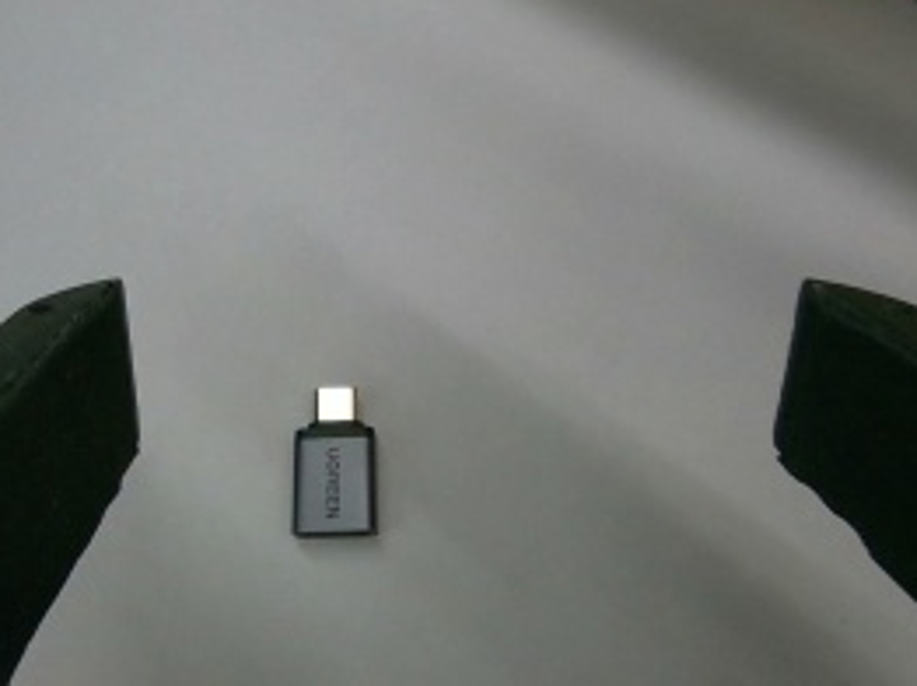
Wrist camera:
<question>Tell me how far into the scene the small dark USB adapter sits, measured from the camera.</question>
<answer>5.1 inches</answer>
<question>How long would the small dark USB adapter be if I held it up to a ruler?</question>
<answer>1.0 inches</answer>
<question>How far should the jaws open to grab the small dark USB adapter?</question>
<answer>0.5 inches</answer>
